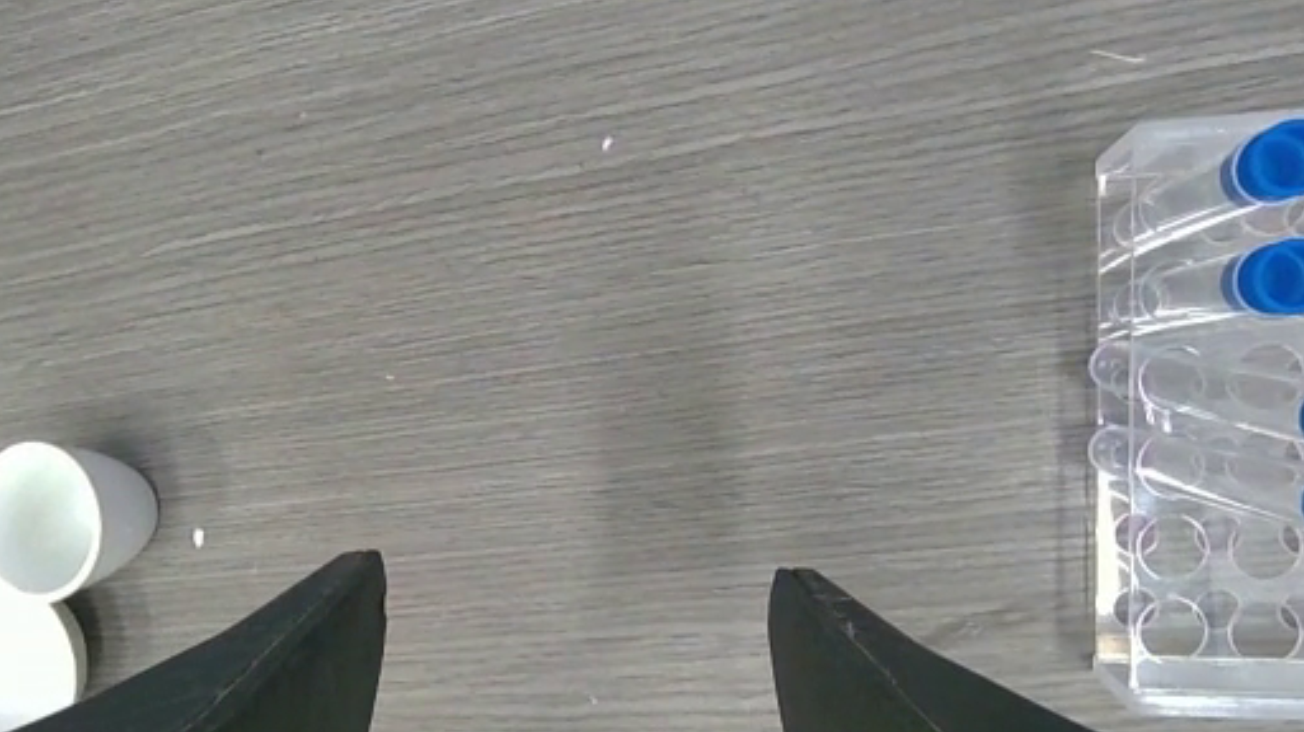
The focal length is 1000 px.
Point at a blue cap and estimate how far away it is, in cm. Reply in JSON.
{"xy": [1284, 278], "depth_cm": 17.1}
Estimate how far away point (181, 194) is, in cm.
30.5
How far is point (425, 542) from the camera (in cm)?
29.6
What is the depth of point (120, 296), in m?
0.312
